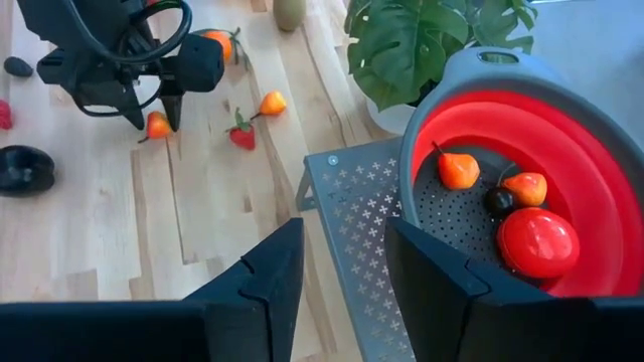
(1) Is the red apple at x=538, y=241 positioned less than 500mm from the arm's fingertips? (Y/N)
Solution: Y
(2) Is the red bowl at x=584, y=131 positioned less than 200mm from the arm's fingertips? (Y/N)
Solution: N
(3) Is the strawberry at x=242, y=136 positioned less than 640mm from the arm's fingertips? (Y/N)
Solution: Y
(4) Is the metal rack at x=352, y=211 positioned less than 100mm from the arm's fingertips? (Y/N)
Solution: N
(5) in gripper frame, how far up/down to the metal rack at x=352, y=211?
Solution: 66mm down
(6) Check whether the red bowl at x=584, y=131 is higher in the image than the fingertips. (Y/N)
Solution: Y
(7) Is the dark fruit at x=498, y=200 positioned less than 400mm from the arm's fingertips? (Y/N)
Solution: Y
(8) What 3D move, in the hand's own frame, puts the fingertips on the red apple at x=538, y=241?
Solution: 153mm right; 73mm down; 116mm forward
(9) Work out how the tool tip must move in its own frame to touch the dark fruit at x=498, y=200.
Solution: 141mm right; 58mm down; 158mm forward
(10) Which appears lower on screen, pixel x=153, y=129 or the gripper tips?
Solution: the gripper tips
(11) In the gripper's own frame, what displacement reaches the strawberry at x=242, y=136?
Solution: 109mm left; 38mm down; 309mm forward
